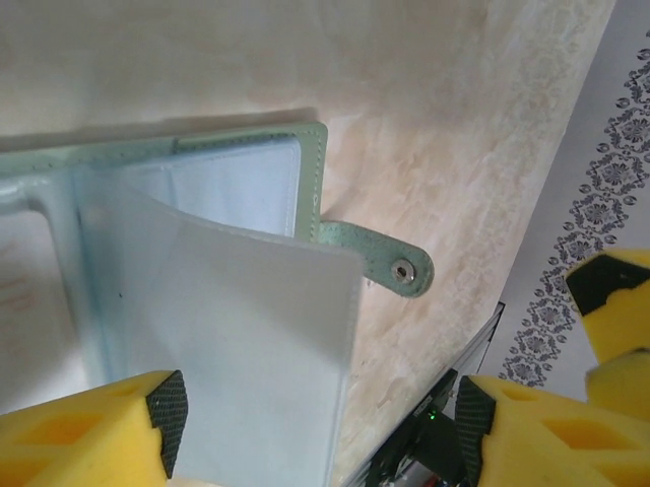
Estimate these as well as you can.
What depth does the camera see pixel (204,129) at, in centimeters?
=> around 10.8 cm
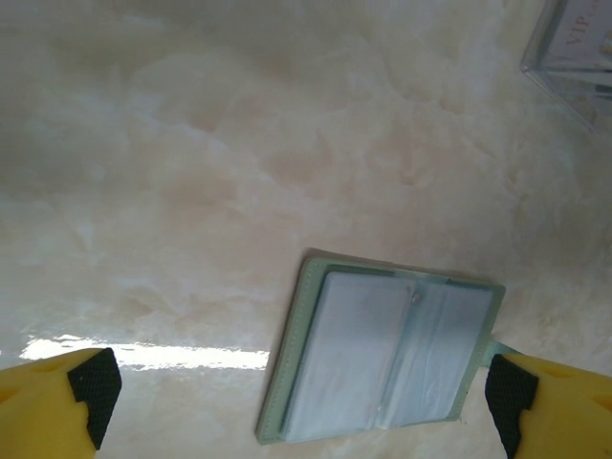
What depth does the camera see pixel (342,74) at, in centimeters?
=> around 16.8 cm
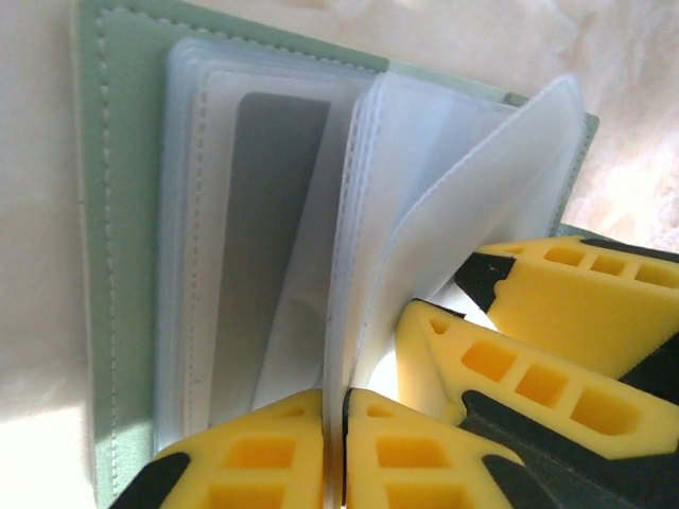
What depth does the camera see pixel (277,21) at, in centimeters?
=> around 7.4 cm
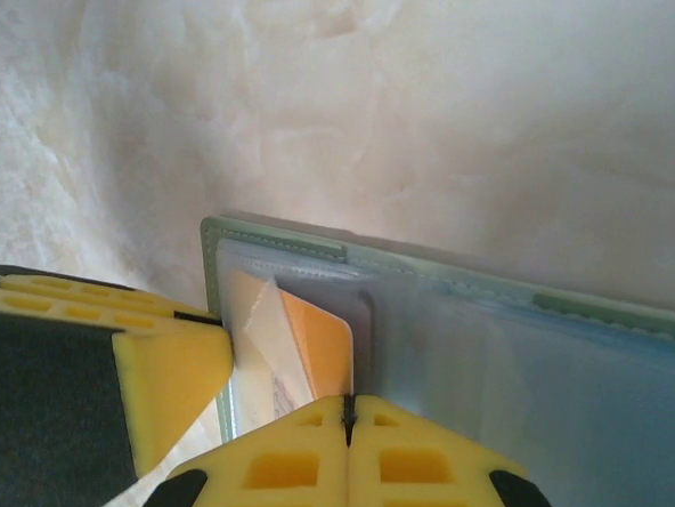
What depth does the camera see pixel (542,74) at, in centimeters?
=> around 7.0 cm
